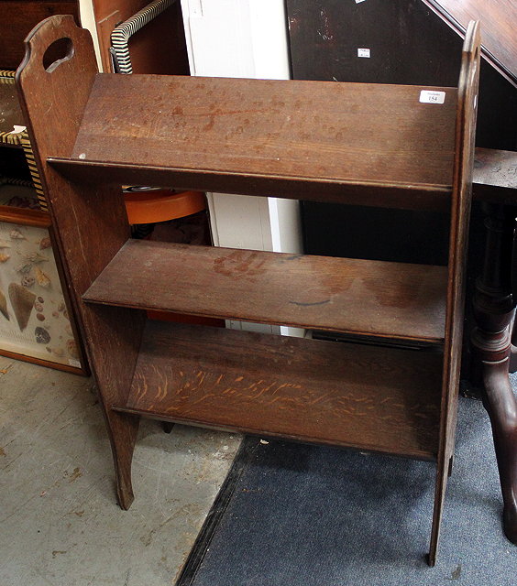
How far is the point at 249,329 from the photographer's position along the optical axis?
2355 mm

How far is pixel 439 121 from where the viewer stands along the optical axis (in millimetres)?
1554

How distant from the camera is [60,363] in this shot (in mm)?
2705

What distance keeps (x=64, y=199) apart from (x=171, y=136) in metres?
0.29

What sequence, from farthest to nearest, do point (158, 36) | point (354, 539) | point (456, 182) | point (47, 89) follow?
1. point (158, 36)
2. point (354, 539)
3. point (47, 89)
4. point (456, 182)

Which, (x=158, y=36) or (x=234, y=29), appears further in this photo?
(x=158, y=36)

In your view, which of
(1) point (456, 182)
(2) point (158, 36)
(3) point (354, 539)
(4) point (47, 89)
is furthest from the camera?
(2) point (158, 36)

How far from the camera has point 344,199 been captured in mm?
1593

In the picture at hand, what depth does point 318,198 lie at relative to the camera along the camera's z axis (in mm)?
1612

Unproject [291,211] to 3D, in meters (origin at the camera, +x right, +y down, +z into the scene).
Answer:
(0.11, -0.26, 2.38)

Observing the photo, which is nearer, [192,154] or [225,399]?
[192,154]

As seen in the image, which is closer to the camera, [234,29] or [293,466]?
[234,29]

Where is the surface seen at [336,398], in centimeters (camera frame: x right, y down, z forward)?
(20, 27, 196)

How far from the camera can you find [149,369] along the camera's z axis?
83.7 inches

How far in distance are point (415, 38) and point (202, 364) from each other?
3.42 ft

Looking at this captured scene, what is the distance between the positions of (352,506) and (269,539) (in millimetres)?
250

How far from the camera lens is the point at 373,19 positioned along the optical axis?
6.59 ft

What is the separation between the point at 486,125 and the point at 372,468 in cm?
101

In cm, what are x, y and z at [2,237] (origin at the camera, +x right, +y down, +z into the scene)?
(-85, -18, 253)

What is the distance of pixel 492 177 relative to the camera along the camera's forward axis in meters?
1.67

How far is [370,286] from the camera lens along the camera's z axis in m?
1.76

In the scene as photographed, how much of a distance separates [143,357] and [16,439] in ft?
1.97

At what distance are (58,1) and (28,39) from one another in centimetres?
78
